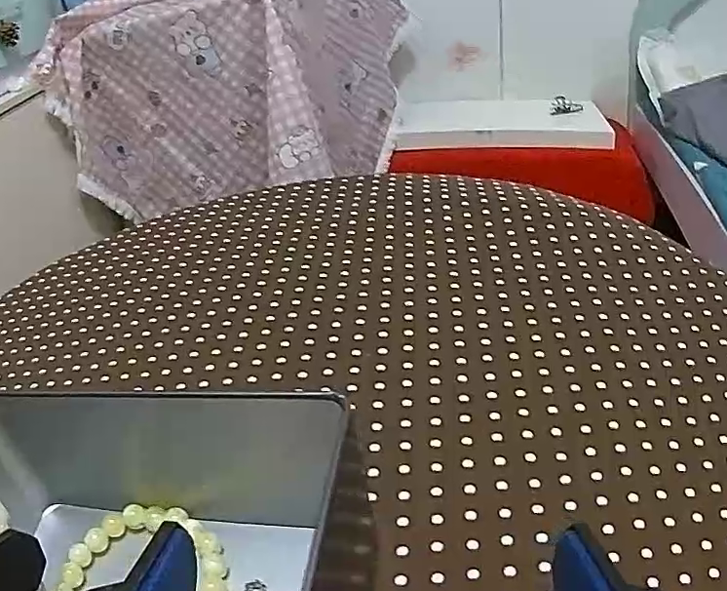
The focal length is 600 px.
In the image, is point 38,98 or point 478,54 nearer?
point 38,98

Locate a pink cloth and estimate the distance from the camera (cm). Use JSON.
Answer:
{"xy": [229, 84], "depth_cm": 100.7}

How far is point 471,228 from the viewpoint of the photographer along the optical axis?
35.9cm

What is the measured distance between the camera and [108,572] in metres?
0.187

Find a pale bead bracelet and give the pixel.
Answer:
(127, 537)

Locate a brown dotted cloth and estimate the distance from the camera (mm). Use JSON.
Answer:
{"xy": [570, 376], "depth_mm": 247}

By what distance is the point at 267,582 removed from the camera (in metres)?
0.181

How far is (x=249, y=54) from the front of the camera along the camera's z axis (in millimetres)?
973

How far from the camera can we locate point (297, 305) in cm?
31.8

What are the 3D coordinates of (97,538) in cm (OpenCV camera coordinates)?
(-9.9, 8.7, 19.4)

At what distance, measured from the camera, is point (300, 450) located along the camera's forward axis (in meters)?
0.173

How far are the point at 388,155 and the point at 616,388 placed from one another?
4.167 feet

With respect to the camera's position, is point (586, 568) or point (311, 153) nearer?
point (586, 568)

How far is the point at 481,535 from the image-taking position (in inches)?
7.43

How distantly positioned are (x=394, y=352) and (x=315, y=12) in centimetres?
103.0

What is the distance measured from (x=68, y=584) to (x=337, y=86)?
3.836 feet

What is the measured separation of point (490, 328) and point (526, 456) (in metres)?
0.080

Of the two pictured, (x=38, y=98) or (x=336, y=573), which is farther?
(x=38, y=98)

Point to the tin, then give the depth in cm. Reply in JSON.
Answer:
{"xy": [141, 435], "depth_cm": 18.0}

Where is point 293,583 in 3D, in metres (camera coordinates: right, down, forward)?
(-0.023, 0.093, 0.180)

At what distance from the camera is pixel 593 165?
1.358 m
